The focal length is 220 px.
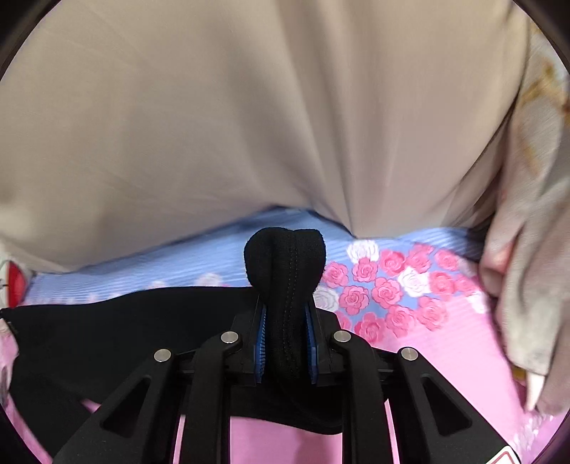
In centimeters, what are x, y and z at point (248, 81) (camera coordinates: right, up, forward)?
(-2.4, 9.9, 11.1)

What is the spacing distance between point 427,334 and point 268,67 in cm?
25.4

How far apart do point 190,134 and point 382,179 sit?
15.0 cm

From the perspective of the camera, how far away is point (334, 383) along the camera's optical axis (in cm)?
6.5

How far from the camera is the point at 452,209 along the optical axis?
0.194 m

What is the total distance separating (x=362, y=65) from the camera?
0.333ft

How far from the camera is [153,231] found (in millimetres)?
196

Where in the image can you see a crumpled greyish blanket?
(527, 285)

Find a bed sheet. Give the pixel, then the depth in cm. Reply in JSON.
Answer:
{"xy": [445, 357], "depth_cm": 14.8}

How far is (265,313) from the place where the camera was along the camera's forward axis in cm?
9.4

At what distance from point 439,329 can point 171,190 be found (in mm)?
279

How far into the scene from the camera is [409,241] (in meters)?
0.240

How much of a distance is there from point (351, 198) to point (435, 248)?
5.46 inches

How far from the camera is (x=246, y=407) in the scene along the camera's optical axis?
10.3cm

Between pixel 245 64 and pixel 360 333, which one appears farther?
pixel 360 333

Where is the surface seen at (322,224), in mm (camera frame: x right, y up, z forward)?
(47, 21, 282)

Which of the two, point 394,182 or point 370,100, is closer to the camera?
point 370,100

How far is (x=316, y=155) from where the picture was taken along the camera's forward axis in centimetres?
15.7

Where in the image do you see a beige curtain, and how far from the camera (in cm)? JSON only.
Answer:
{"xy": [213, 125], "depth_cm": 13.0}

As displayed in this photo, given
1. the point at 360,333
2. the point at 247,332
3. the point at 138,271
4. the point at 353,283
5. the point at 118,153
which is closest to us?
the point at 247,332
